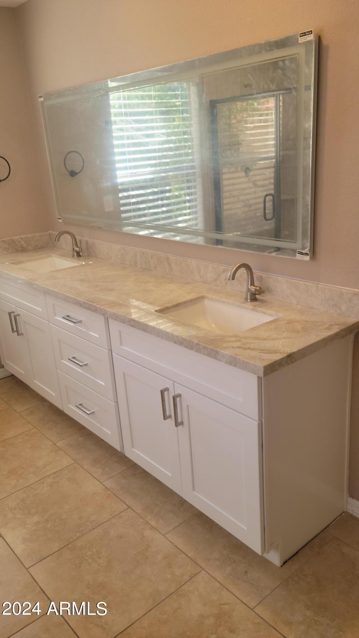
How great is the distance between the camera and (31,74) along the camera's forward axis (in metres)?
3.27

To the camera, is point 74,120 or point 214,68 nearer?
point 214,68

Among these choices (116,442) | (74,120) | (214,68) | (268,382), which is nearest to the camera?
(268,382)

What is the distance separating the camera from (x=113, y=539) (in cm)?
204

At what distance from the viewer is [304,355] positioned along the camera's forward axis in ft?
5.32

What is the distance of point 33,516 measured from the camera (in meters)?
2.20

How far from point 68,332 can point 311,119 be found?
1.49 m

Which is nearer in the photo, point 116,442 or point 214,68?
point 214,68

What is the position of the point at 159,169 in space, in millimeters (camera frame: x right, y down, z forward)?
(-97, -729, 2469)

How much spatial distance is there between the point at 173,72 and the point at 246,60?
446 millimetres

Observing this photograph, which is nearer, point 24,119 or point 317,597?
point 317,597

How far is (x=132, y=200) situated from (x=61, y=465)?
4.65ft

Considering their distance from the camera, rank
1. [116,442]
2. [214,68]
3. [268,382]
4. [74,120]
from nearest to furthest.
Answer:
[268,382]
[214,68]
[116,442]
[74,120]

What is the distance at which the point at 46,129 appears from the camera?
3250 mm

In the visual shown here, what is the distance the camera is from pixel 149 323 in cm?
191

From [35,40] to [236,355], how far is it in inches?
104

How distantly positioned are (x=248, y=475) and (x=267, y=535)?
0.76ft

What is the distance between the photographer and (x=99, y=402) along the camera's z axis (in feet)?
8.05

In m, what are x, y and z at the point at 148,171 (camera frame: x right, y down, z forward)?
(-0.15, -0.74, 2.53)

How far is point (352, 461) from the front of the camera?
2.01 m

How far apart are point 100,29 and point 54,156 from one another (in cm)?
89

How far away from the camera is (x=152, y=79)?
2.33 meters

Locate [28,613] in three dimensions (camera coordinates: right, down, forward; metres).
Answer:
(-0.52, 1.01, 1.74)
